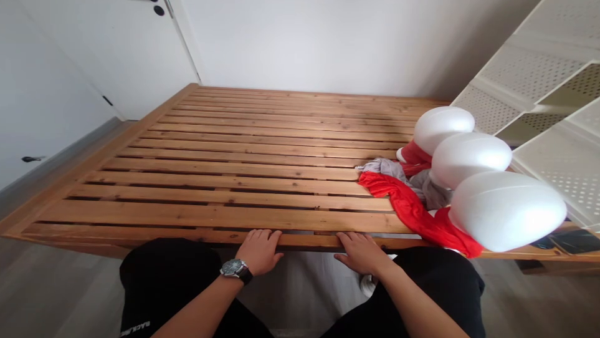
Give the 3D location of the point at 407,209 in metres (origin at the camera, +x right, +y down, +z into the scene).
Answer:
(0.339, 0.170, 0.613)

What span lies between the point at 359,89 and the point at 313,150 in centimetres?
91.2

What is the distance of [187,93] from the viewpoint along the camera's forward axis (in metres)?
1.195

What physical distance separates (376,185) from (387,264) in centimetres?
35.1

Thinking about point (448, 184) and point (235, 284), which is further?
point (448, 184)

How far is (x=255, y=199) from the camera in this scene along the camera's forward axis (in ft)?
2.067

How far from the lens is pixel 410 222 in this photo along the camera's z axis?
0.584m

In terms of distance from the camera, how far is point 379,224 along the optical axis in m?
0.585

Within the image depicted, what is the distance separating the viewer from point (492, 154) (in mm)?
509

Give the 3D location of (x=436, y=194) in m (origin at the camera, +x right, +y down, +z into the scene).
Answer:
(0.444, 0.111, 0.629)

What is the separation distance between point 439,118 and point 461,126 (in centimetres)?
7.5

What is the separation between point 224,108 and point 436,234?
3.942ft

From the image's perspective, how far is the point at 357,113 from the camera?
3.729 ft

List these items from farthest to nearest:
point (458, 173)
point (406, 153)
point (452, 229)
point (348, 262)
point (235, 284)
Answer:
point (406, 153) → point (458, 173) → point (452, 229) → point (348, 262) → point (235, 284)

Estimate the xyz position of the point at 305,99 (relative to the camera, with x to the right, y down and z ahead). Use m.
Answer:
(0.033, -0.581, 1.226)

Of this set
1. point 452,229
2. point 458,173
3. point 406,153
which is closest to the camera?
point 452,229

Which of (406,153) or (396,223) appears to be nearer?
(396,223)

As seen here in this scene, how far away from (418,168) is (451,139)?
20.9cm

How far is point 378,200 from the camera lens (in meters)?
0.655

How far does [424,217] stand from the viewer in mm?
578

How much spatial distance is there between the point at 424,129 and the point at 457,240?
18.63 inches

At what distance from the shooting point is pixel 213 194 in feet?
2.120

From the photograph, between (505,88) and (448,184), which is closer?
(448,184)
